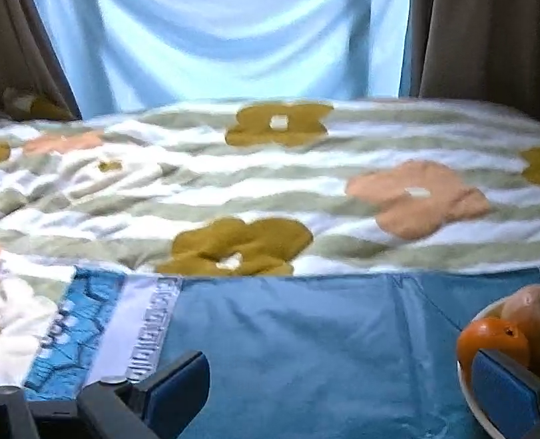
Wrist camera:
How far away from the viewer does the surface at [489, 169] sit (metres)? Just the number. 1.064
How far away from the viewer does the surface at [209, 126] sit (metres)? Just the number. 1.345
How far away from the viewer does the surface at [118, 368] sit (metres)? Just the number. 0.428
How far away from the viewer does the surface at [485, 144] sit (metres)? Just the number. 1.159
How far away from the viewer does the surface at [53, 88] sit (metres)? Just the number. 1.650
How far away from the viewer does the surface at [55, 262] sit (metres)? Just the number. 0.916
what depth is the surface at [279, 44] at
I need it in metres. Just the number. 1.635
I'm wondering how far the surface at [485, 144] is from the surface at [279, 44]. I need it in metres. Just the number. 0.810
